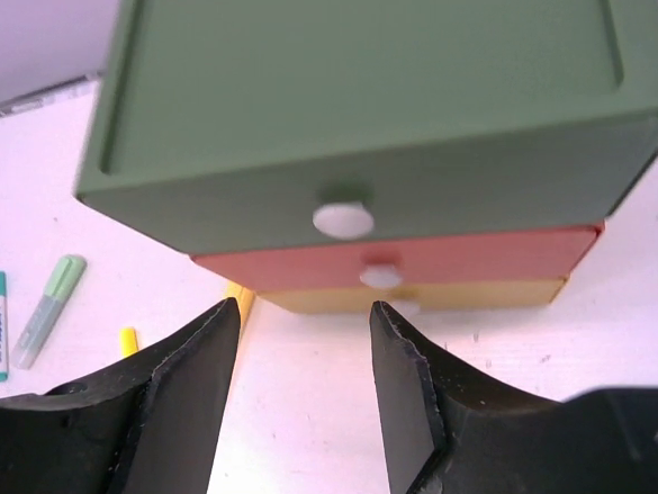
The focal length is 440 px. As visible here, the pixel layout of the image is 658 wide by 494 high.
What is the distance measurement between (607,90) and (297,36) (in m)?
0.095

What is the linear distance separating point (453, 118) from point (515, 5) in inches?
1.61

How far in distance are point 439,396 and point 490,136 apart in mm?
73

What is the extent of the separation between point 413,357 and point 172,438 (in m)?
0.052

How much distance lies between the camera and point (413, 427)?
84 mm

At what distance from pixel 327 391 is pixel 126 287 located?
224mm

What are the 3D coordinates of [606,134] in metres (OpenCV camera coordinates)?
(0.069, -0.028, 0.111)

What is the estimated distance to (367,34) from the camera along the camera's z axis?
0.464ft

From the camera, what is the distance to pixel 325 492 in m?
0.301

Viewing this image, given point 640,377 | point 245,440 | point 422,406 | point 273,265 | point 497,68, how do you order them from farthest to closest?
point 245,440
point 640,377
point 273,265
point 497,68
point 422,406

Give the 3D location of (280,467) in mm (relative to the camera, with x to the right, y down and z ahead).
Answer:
(-36, 162, 316)

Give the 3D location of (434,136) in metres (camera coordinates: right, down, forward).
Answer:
(0.028, -0.029, 0.119)

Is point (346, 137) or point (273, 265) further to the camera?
point (273, 265)

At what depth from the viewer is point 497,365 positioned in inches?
11.67

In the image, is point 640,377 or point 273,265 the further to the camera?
point 640,377

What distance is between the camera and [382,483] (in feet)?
0.959

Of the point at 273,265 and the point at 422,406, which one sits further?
the point at 273,265

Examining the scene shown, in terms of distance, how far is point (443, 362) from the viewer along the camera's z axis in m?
0.093

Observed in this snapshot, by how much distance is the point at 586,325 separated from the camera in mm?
288

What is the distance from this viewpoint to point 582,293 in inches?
11.65

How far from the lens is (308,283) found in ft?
0.839

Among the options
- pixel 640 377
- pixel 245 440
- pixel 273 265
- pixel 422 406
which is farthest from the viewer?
pixel 245 440

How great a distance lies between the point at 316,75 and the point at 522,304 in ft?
0.709
